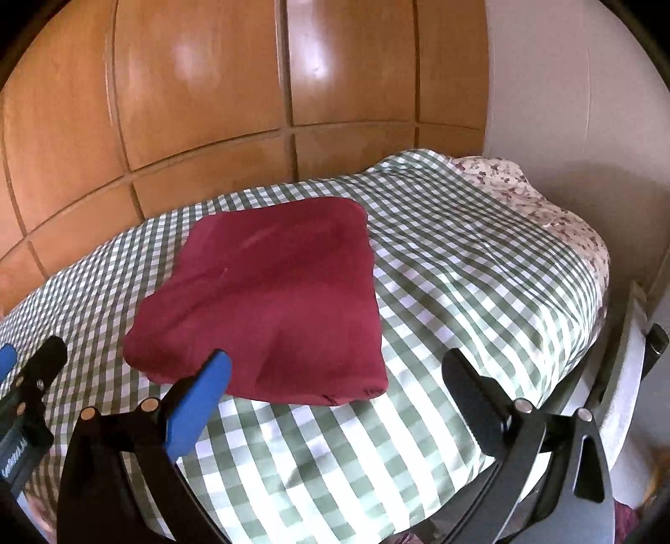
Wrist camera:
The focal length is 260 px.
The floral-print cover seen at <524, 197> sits 55.2 centimetres from the camera.
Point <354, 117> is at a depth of 57.4 centimetres.
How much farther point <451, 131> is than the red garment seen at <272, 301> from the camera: 53.2 centimetres.
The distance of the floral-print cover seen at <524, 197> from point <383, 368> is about 69.6 centimetres.
